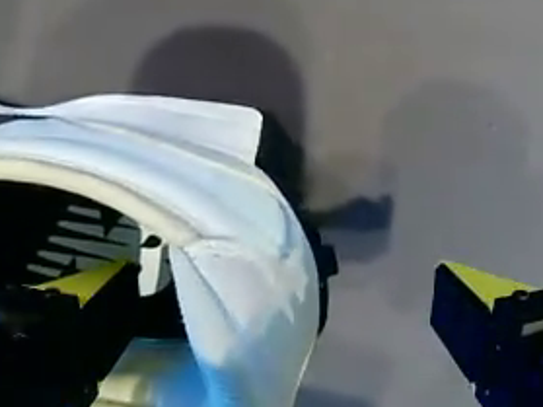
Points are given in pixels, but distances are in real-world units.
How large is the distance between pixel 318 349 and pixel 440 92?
140mm

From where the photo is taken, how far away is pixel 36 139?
87 millimetres

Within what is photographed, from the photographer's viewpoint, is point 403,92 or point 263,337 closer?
point 263,337

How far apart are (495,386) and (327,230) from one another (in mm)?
116

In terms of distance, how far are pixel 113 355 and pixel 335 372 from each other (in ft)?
0.472

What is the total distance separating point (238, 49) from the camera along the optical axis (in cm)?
15.4

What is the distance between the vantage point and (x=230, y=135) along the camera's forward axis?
0.137 metres

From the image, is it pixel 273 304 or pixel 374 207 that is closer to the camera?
pixel 273 304

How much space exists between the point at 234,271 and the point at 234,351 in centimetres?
1.6

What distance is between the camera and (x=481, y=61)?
0.544 ft

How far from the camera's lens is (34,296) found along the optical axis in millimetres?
78

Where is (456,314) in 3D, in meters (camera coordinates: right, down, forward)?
(0.045, 0.030, 0.093)

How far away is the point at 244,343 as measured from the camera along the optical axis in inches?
2.73

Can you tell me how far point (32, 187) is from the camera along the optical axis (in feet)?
0.408

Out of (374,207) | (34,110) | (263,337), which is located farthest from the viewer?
(374,207)

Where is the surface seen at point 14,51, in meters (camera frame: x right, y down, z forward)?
(-0.113, -0.059, 0.143)

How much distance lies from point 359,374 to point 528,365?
165 mm

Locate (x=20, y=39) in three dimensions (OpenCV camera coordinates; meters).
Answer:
(-0.110, -0.064, 0.142)

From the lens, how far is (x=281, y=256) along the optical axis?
0.288 ft

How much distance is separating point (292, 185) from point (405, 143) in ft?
0.176

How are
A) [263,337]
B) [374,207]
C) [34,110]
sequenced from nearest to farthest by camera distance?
[263,337] < [34,110] < [374,207]

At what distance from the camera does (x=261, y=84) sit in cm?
15.9
